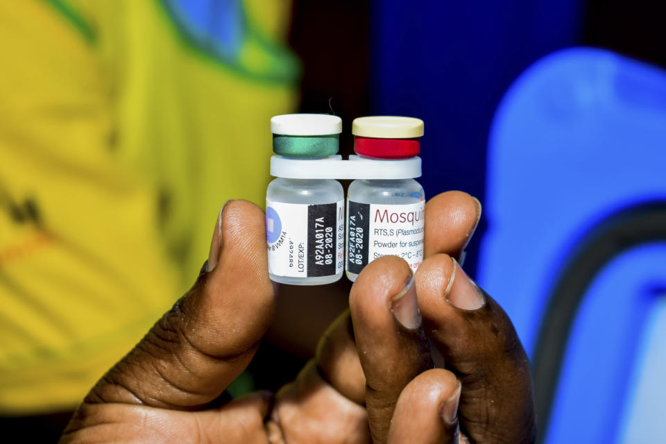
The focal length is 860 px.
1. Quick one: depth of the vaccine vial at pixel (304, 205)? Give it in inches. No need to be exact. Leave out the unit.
7
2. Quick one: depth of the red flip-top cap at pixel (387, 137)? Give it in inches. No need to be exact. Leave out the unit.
7
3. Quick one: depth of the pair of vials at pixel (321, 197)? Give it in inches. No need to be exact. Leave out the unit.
7
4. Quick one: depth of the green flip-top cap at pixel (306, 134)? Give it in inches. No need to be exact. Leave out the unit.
7
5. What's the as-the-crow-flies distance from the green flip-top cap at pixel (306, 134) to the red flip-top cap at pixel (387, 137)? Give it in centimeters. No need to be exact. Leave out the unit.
2
